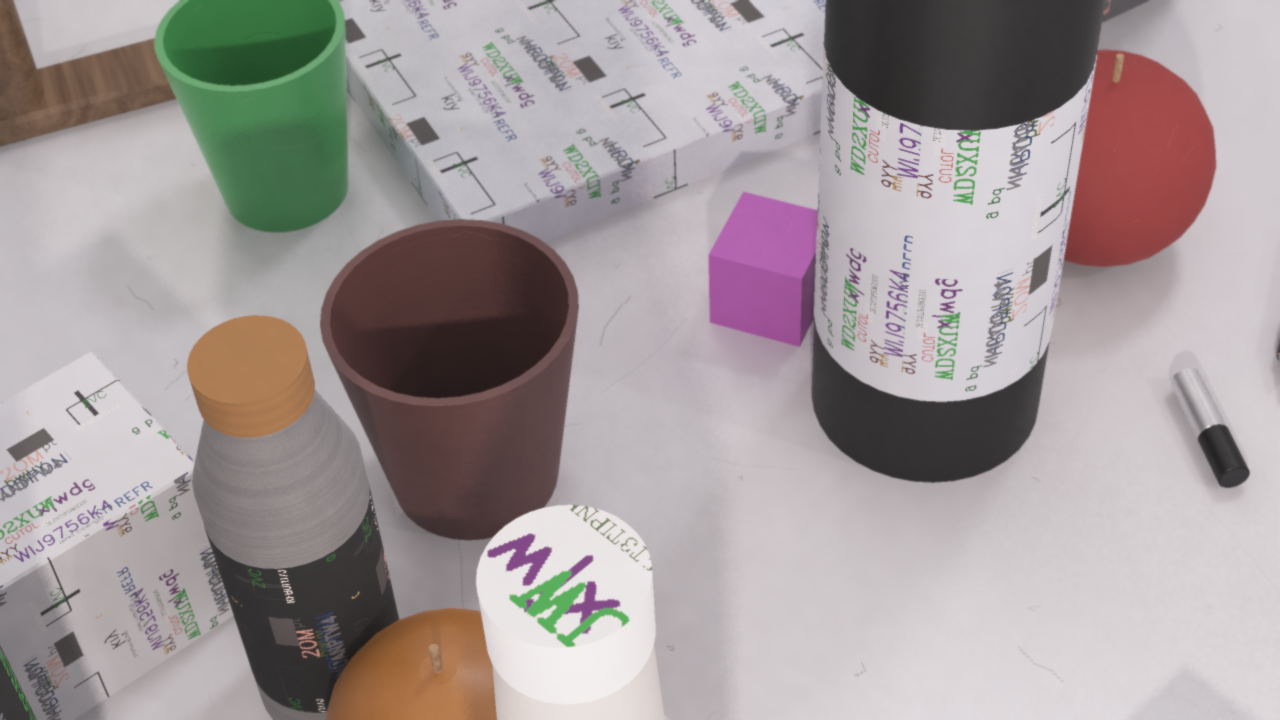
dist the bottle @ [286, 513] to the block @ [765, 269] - 0.215 meters.
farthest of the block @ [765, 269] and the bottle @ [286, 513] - The block.
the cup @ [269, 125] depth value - 0.687 meters.
